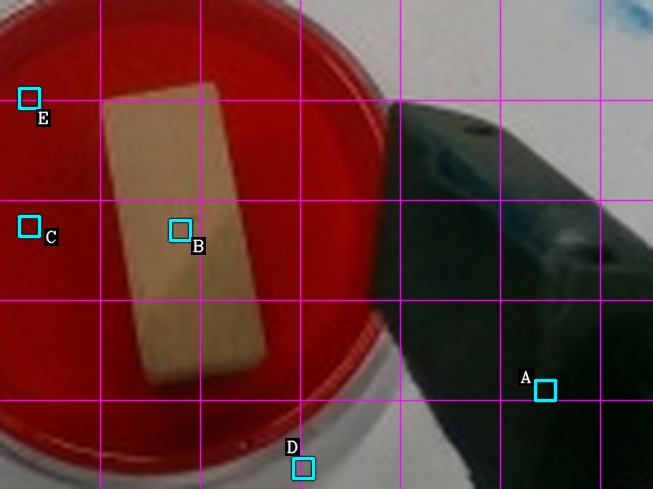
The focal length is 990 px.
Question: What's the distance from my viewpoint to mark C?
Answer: Around 14.3cm.

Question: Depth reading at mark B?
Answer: 12.0cm, roughly.

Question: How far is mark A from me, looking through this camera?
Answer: Roughly 8.5cm from the viewpoint.

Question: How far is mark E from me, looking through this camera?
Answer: It's 14.6cm away.

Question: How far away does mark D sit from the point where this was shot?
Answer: The camera is 15.3cm from mark D.

